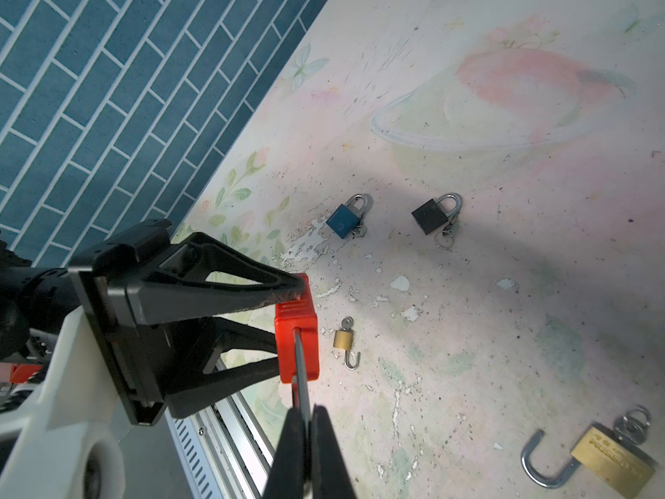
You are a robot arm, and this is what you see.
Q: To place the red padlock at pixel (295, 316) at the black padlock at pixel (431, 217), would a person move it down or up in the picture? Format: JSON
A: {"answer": "up"}
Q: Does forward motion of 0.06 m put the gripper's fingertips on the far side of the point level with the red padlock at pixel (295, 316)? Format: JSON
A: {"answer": true}
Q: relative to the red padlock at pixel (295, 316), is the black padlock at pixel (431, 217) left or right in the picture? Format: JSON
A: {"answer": "right"}
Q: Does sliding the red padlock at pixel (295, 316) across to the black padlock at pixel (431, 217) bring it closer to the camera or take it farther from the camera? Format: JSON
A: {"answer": "farther"}
